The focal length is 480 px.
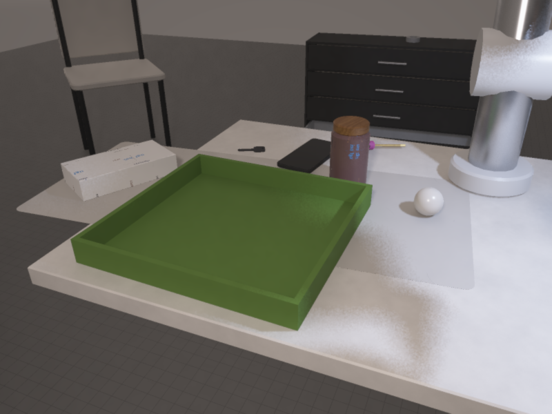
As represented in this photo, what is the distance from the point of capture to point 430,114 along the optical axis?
7.178 feet

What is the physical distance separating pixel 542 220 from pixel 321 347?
43.0cm

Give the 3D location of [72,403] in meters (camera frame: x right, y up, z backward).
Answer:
(-0.522, -0.504, -1.237)

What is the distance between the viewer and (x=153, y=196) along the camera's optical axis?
75.0cm

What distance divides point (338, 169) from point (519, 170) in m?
0.296

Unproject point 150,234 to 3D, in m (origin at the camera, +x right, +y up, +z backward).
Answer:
(-0.178, -0.040, -0.689)

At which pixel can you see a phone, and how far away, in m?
[307,156], 0.913 m

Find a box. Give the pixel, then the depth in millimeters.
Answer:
[118,169], 805 millimeters

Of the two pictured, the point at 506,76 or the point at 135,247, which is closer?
the point at 135,247

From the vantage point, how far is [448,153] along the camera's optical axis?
94.2 cm

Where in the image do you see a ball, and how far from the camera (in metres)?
[428,201], 0.708 metres

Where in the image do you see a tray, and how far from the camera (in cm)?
(232, 236), 68.3 cm

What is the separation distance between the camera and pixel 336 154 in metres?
0.775

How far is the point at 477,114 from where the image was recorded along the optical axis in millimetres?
782

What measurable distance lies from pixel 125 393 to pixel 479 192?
100.7 cm

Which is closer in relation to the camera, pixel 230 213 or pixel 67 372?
pixel 230 213

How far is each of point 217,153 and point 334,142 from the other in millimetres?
278

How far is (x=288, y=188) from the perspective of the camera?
0.804 m

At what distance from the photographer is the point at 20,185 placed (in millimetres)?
2345

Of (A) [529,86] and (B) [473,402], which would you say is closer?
(B) [473,402]

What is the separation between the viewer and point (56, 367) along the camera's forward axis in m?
1.344
